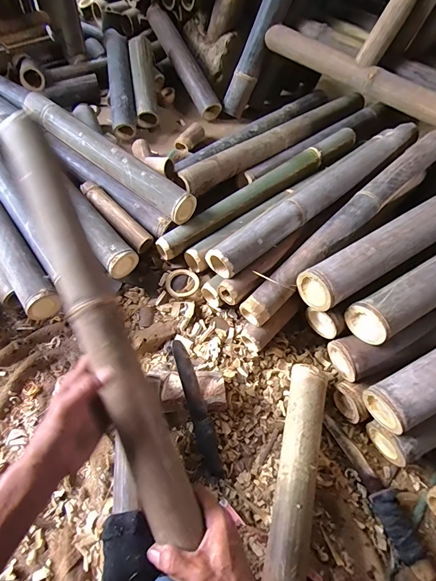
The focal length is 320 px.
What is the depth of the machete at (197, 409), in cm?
61.0
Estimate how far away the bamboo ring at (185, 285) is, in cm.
76.8
